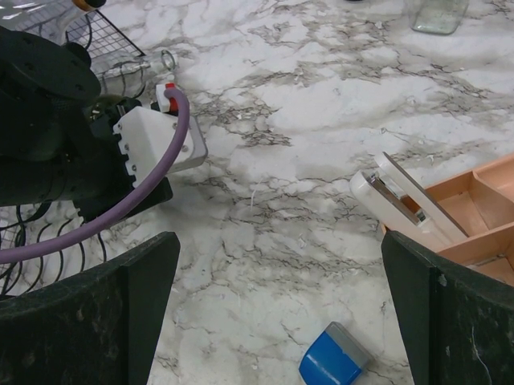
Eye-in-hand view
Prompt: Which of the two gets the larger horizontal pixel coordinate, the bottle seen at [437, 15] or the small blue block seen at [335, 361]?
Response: the bottle

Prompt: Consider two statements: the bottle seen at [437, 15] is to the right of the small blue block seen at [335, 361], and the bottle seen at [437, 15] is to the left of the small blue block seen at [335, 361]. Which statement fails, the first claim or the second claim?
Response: the second claim

